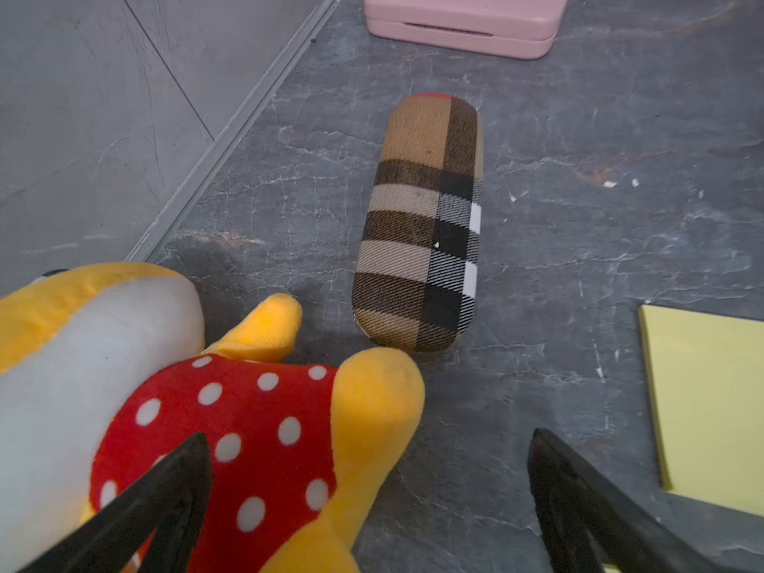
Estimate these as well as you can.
Please state the horizontal and vertical adjustment that aligns the gripper's axis with the plaid case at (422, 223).
Answer:
2.7 cm to the right, 3.7 cm up.
